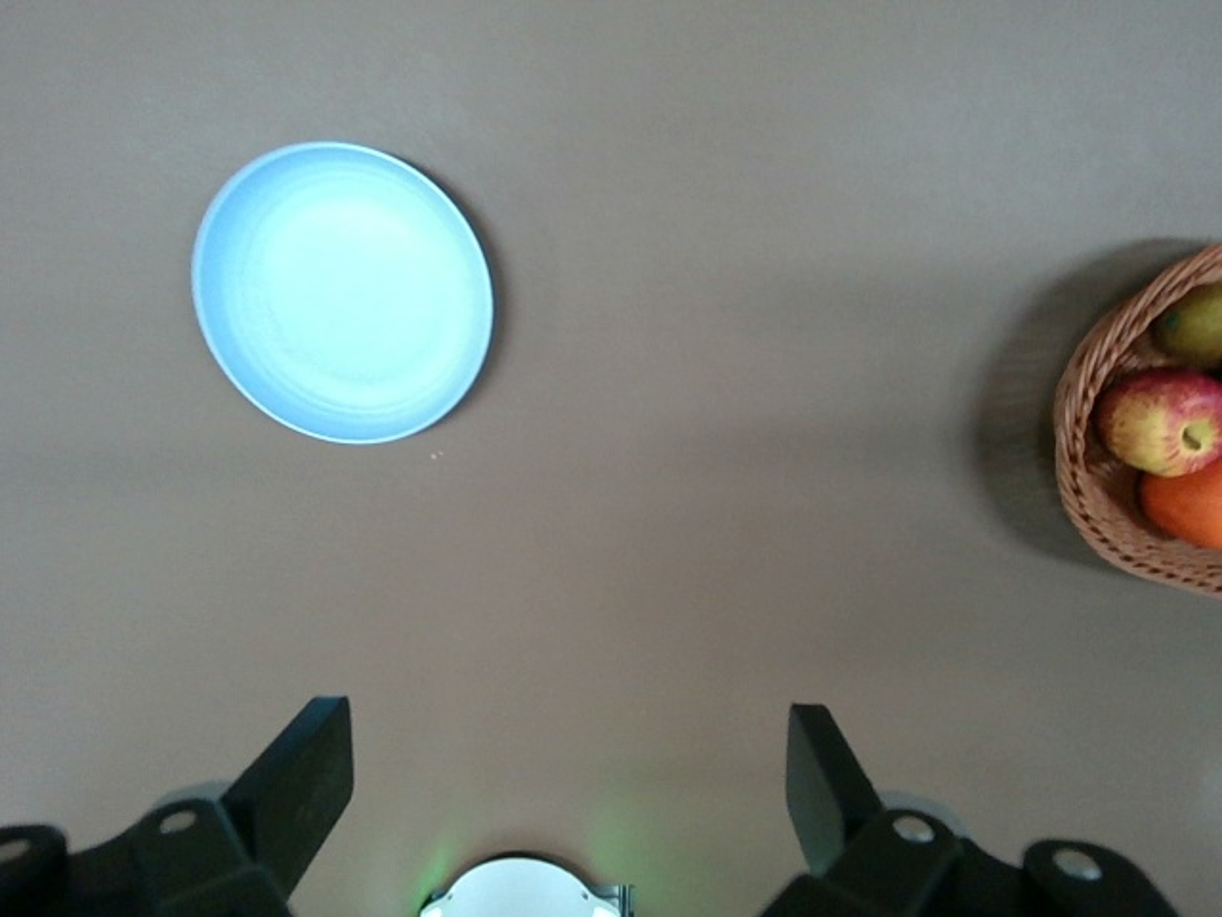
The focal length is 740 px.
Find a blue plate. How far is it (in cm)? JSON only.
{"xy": [340, 291], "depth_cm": 51.0}
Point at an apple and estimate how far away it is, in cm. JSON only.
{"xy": [1161, 419], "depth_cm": 47.2}
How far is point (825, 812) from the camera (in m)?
0.123
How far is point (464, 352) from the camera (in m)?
0.513
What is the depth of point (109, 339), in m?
0.525
